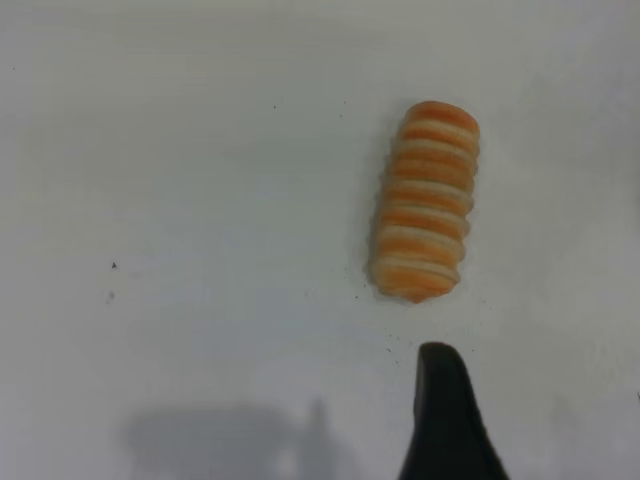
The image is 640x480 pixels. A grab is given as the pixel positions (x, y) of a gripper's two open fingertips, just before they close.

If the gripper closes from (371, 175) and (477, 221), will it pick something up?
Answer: Yes

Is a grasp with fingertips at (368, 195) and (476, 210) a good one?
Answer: Yes

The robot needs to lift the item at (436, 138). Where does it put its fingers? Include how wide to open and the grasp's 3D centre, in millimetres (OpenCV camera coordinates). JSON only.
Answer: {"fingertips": [[366, 189], [479, 219]], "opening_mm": 85, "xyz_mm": [70, -31, 443]}

